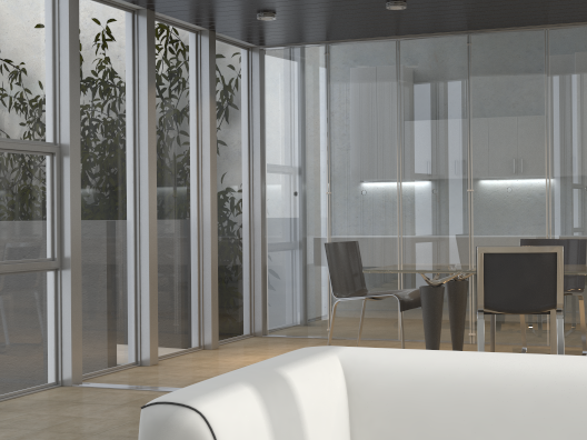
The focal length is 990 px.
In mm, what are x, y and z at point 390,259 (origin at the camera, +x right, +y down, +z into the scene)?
(866, 351, 8739)

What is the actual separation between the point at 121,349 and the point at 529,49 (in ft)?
13.5

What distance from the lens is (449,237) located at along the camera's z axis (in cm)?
847

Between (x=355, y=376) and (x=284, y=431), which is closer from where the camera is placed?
(x=284, y=431)

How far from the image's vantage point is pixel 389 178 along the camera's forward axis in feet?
28.7

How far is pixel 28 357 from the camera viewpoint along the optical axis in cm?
657

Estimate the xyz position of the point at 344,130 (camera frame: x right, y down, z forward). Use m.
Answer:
(0.46, -0.81, 8.88)

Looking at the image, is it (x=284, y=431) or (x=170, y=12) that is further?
(x=170, y=12)

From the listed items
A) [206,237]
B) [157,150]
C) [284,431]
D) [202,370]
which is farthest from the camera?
[206,237]

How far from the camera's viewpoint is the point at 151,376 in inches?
281

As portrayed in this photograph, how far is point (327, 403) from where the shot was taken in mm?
2802

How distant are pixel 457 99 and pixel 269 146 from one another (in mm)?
1862

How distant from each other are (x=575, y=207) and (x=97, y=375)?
4.00 metres

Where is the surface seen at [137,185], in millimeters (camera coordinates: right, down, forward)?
(-1172, -266, 7629)

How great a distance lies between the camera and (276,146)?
30.2 feet

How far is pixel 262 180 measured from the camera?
9285mm

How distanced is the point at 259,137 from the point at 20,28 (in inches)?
122

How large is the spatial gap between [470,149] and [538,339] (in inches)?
67.6

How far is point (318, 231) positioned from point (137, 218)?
6.44 ft

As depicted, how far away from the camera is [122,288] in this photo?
24.6 ft

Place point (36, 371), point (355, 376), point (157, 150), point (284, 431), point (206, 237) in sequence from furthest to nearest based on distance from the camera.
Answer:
point (206, 237) → point (157, 150) → point (36, 371) → point (355, 376) → point (284, 431)

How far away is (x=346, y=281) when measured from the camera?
7483 mm
